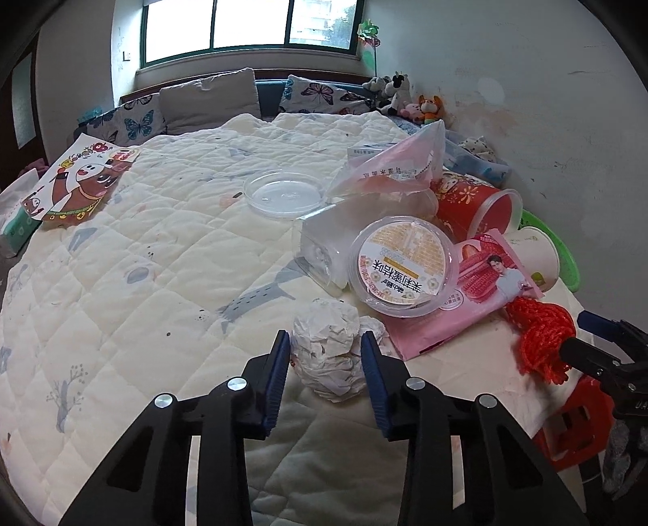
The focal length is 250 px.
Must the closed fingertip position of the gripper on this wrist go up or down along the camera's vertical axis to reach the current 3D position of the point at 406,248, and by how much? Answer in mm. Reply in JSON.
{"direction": "up", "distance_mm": 52}

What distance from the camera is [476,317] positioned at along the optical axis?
0.142m

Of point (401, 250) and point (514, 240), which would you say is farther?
point (514, 240)

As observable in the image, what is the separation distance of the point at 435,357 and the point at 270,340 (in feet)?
0.374

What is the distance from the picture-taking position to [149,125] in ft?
3.305

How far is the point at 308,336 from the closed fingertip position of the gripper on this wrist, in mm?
17

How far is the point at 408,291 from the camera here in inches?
5.65

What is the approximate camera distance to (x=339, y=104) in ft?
4.302

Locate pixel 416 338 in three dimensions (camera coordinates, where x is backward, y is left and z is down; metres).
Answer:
(-0.152, -0.062, 0.042)

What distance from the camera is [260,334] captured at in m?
0.157

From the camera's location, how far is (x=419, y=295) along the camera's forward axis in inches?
5.63

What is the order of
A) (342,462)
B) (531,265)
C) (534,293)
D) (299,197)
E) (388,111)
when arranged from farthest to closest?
(388,111) > (299,197) > (531,265) > (534,293) > (342,462)

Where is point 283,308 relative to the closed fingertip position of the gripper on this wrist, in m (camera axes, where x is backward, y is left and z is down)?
(-0.041, 0.027, -0.011)

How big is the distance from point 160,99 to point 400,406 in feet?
5.632

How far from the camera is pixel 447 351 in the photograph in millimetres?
161

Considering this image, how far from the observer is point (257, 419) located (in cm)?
6.5

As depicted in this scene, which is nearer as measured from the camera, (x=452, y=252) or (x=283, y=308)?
(x=452, y=252)

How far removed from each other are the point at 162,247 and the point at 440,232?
23.5 centimetres

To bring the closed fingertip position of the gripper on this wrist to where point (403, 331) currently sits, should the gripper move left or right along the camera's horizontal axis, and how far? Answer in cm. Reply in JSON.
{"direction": "right", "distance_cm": 5.4}

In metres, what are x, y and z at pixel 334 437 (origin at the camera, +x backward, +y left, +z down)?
(-0.118, -0.007, 0.090)

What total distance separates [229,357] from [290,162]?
292mm

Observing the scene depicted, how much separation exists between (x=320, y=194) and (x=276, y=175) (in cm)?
7.3

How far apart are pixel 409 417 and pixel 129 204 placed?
14.45 inches

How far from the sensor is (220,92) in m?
1.064

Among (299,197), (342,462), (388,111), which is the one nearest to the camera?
(342,462)

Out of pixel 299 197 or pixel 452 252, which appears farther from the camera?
pixel 299 197

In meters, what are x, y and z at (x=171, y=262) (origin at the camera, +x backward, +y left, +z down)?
(-0.190, 0.133, -0.011)
